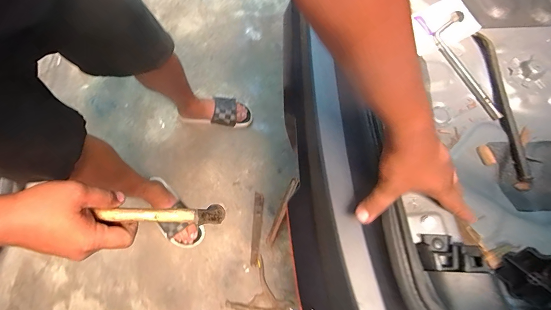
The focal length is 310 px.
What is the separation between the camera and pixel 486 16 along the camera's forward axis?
0.78 metres

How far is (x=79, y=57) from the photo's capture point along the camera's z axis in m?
0.65

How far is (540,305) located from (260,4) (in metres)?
1.33

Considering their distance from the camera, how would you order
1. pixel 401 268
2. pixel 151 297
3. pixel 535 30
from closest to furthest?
pixel 401 268
pixel 535 30
pixel 151 297

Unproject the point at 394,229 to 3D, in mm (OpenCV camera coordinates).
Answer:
(146, 93, 398)

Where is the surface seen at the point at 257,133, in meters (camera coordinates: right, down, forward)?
(-0.073, -0.084, 1.159)

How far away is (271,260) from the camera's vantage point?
0.99 metres

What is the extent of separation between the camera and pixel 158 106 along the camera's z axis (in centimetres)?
117.5

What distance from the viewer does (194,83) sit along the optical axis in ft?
4.00

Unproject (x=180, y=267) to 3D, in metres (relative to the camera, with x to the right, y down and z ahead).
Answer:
(-0.314, 0.366, 0.990)

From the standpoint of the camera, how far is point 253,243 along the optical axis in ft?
3.33

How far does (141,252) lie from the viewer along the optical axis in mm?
999

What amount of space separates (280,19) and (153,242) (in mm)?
1013

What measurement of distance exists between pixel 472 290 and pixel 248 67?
1.08 metres

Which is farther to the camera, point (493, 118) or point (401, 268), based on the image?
point (493, 118)

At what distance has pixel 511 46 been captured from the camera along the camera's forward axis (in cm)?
72.8

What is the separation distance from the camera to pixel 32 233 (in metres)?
0.31

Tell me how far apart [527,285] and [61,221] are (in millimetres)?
630

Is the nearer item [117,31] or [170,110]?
[117,31]

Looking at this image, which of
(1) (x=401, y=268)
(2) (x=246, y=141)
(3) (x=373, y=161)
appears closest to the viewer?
(1) (x=401, y=268)

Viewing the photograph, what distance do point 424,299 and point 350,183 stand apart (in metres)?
0.17

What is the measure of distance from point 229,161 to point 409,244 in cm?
80.3

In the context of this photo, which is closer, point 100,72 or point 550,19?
point 100,72
